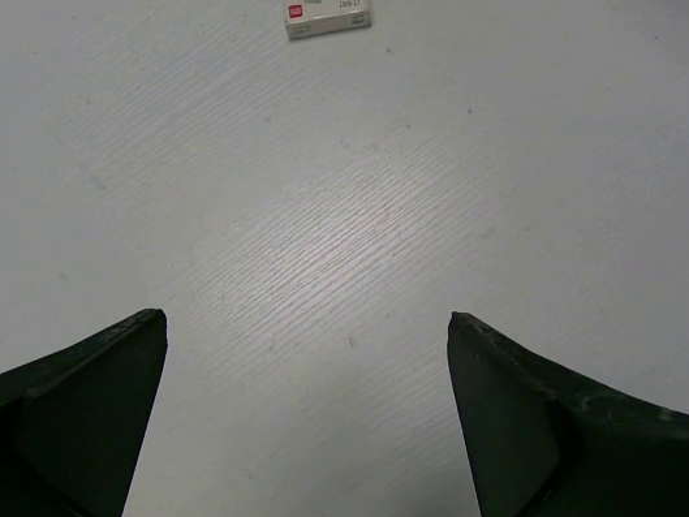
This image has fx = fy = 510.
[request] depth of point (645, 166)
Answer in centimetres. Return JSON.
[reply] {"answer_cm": 31.1}
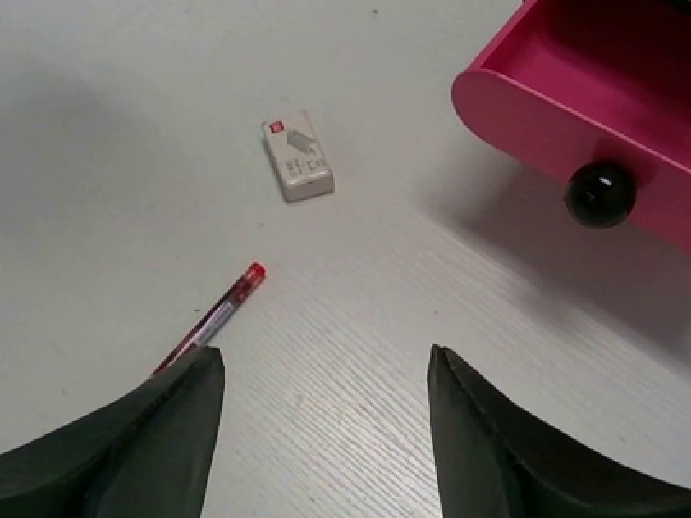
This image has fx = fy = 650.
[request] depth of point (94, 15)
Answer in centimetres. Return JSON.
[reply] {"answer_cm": 49.4}
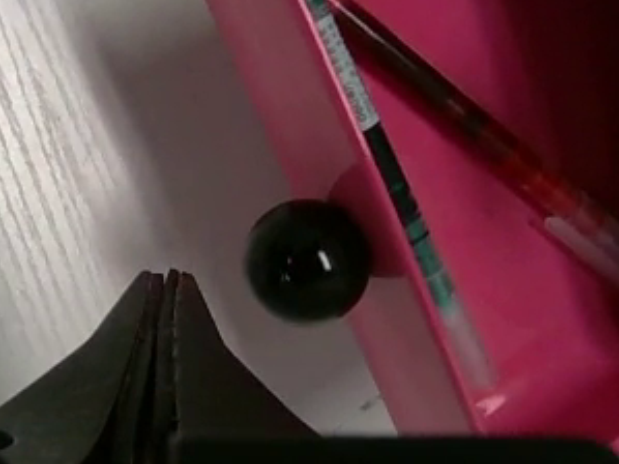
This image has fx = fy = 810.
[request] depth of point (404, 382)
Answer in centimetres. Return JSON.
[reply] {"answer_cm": 21.1}
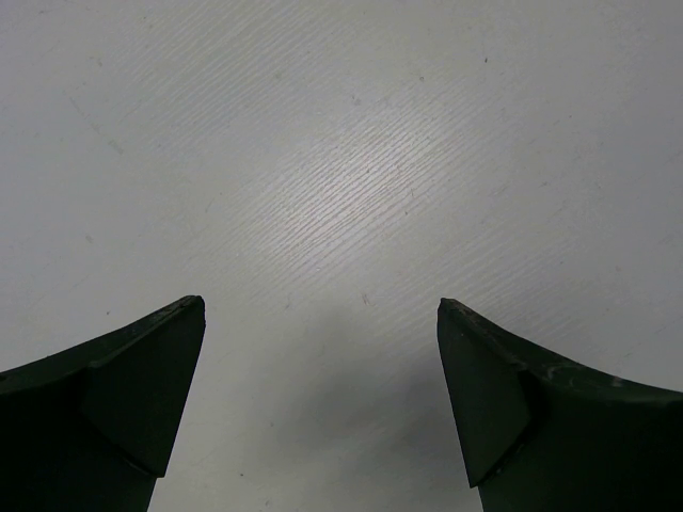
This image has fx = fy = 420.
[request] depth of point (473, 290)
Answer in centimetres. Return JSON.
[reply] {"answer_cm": 24.6}
